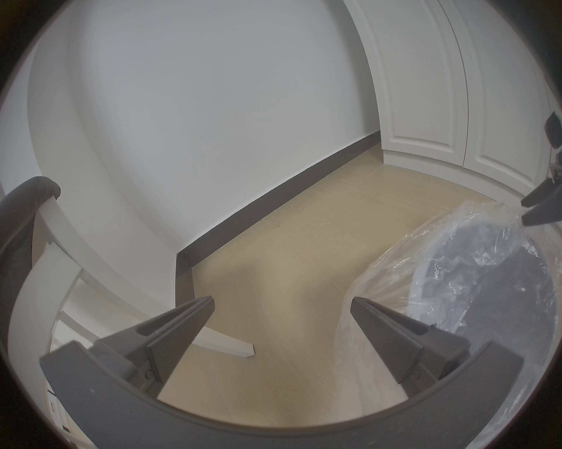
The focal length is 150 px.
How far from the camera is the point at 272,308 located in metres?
0.35

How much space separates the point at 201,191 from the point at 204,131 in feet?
0.68

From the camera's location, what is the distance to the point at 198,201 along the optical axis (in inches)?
19.82

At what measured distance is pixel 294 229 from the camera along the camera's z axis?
55.1 centimetres

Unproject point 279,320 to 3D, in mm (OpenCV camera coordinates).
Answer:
(-1, 227, 324)

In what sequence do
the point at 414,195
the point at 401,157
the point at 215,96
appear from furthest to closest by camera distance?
the point at 401,157
the point at 414,195
the point at 215,96

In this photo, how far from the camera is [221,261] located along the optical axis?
0.55 meters

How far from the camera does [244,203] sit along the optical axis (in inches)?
23.82

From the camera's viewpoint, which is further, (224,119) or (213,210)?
(213,210)

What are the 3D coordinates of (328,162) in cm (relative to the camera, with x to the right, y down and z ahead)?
(25.6, -33.4, 74.8)

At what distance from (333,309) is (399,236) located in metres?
0.28

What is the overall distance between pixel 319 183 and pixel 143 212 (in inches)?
30.06

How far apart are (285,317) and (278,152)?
0.58m

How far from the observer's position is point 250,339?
1.003 feet

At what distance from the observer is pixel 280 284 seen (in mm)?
400

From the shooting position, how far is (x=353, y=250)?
399mm

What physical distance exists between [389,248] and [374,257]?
0.05 m

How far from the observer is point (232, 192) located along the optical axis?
0.56m

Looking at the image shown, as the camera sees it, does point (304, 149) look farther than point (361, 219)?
Yes

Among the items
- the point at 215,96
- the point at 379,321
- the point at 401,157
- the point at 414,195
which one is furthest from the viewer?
the point at 401,157

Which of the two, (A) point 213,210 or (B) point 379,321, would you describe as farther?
(A) point 213,210

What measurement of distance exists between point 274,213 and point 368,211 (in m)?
0.39

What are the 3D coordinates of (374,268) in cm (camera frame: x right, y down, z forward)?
(23.5, 10.8, 33.3)
